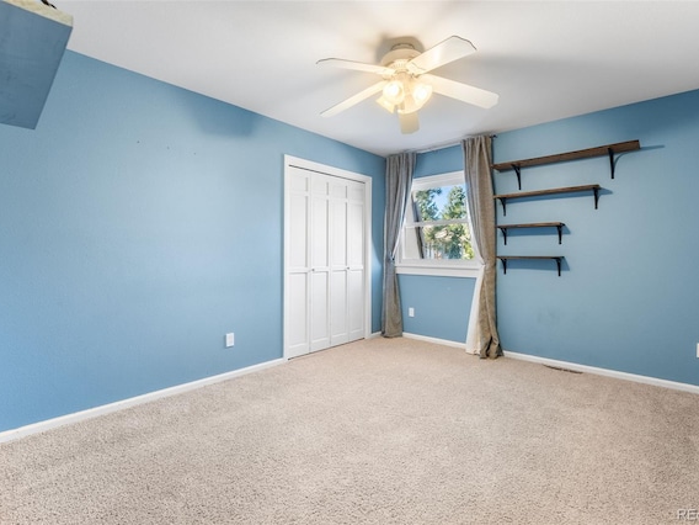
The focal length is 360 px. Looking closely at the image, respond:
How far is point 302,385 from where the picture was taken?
3.03 m

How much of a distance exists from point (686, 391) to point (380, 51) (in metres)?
3.46

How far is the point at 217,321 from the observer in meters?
3.15

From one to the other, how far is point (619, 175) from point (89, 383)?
14.6ft

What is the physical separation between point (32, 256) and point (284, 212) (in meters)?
1.94

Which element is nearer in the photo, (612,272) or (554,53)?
(554,53)

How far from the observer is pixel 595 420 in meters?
2.29

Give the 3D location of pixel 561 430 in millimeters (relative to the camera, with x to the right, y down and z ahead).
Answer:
(1313, 1036, 2171)

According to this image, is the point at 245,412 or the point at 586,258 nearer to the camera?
the point at 245,412

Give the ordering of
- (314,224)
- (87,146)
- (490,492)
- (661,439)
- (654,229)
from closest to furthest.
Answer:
(490,492), (661,439), (87,146), (654,229), (314,224)

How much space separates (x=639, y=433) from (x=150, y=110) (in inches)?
155

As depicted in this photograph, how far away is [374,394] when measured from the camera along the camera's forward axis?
9.16ft

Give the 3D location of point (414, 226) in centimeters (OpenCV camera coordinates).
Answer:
(85, -47, 467)

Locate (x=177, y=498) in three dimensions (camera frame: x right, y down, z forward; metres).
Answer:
(-0.77, 1.06, 1.65)

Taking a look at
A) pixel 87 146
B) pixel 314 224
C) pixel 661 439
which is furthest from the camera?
pixel 314 224

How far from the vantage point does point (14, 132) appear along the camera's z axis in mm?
2193

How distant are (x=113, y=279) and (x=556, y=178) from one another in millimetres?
3905

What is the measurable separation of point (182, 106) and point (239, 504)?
2.77m

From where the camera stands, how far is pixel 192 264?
9.80 ft

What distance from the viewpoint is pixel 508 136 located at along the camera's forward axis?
12.3 ft

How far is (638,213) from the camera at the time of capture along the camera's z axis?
301 centimetres

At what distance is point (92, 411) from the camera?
2.47 meters

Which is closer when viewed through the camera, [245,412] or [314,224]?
[245,412]
